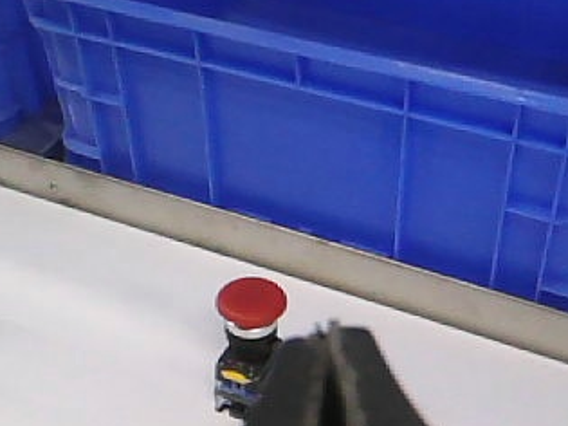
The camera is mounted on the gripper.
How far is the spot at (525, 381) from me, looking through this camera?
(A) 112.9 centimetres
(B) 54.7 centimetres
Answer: (B)
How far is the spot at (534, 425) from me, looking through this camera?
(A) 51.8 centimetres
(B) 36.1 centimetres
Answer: (A)
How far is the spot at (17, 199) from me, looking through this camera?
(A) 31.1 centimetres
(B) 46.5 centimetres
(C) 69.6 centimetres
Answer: (C)
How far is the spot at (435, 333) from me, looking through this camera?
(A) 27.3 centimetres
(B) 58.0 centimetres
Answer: (B)
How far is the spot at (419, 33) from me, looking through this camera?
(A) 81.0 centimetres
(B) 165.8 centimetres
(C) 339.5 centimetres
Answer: (A)
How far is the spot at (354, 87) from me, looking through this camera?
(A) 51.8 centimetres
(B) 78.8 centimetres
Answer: (A)
